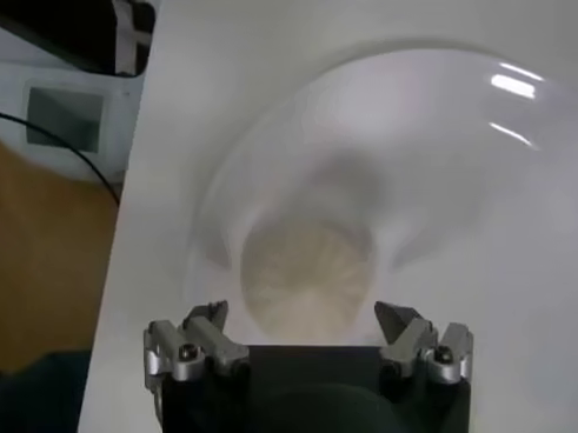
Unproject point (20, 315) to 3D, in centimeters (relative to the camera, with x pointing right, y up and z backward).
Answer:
(-74.2, -27.5, -104.6)

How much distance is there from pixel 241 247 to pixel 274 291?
37mm

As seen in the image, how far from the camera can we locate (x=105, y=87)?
2.629ft

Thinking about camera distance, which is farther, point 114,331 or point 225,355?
point 114,331

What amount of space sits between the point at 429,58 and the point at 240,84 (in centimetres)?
13.1

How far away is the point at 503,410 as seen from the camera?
0.845 ft

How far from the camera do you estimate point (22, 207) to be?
1.060 metres

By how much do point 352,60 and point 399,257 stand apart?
0.145 metres

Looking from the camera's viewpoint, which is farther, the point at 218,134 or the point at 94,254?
the point at 94,254

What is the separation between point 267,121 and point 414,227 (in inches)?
4.86

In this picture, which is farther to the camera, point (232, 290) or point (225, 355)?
point (232, 290)

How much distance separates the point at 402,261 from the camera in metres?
0.266

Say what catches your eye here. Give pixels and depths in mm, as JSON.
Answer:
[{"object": "plate", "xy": [517, 237], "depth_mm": 263}]

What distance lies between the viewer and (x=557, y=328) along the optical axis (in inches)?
10.21

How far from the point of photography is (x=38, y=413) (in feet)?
2.343

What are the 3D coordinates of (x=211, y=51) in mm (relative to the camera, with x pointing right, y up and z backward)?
(-58, 123, -285)

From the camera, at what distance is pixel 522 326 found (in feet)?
0.855

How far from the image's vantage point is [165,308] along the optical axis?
0.272 metres
